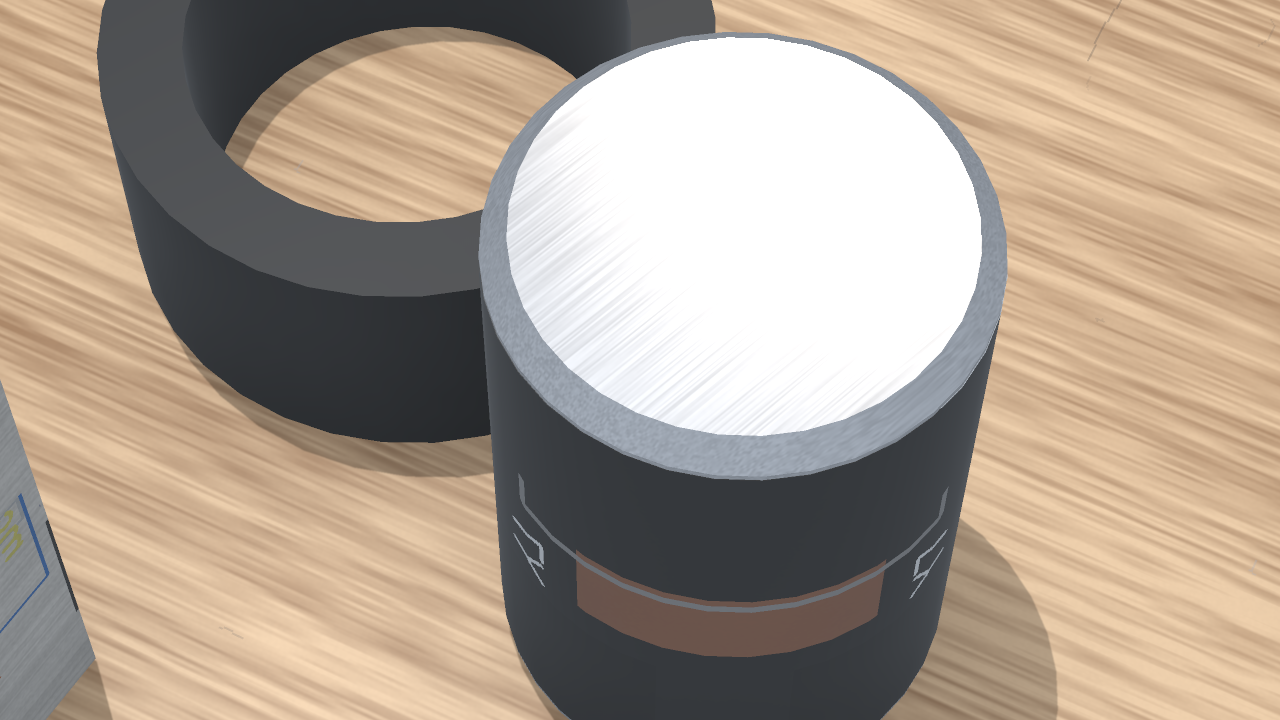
| farther from camera (the can at column 734, row 379 vs pixel column 351, row 648) | Pixel column 351, row 648. |
| distance between the can at column 734, row 379 and pixel column 851, row 44 | 0.179 metres. |
| d_depth(pixel column 851, row 44, pixel column 545, row 473) | 0.143 metres. |
| pixel column 583, row 483 depth (from camera) | 0.427 metres. |
| pixel column 779, row 547 observed depth | 0.428 metres. |
| farther from lens, pixel column 112, row 685 or pixel column 525, row 131 | Pixel column 112, row 685. |
